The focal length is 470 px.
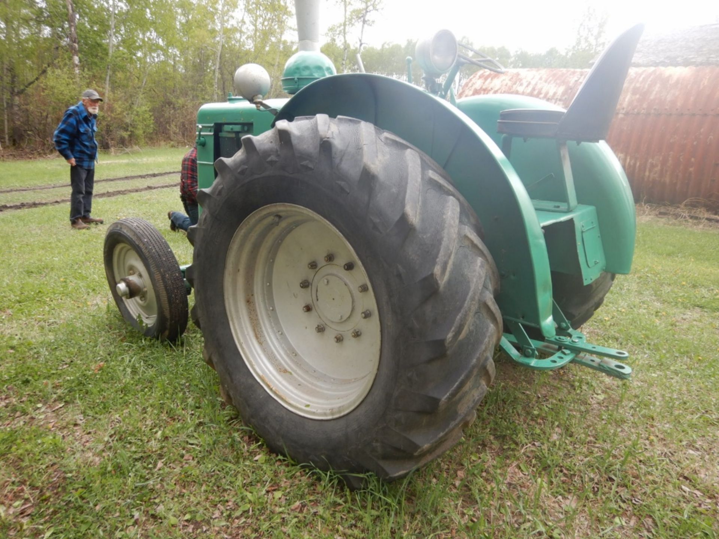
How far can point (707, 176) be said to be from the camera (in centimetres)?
746

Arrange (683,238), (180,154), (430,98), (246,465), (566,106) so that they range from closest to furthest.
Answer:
(430,98) → (246,465) → (683,238) → (566,106) → (180,154)

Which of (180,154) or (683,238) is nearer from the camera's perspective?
(683,238)

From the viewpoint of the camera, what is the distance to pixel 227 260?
1.85 m

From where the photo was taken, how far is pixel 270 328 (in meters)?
2.01

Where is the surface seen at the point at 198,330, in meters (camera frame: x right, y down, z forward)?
(-0.98, 0.37, 2.82)

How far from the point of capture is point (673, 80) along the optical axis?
7742 millimetres

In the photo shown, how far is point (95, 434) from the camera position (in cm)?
193

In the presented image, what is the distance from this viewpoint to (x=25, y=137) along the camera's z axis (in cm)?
1620

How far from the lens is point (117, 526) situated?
151 centimetres

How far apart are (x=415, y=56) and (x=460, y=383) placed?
3.91 feet

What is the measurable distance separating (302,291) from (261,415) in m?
0.52

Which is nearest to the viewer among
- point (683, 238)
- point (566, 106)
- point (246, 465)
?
point (246, 465)

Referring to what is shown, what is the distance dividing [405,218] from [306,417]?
870 mm

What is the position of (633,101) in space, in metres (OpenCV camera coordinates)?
(4.70, -2.88, 7.99)

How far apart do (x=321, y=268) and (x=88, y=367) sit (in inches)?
57.7

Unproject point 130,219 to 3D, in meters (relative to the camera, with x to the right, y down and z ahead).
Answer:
(-1.33, -0.29, 2.70)

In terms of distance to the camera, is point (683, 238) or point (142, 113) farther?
point (142, 113)

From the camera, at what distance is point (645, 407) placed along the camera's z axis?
7.41 feet

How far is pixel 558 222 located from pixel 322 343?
104 centimetres

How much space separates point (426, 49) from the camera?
1.71 metres

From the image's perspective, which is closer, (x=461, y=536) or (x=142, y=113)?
(x=461, y=536)

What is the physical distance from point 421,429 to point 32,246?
509cm
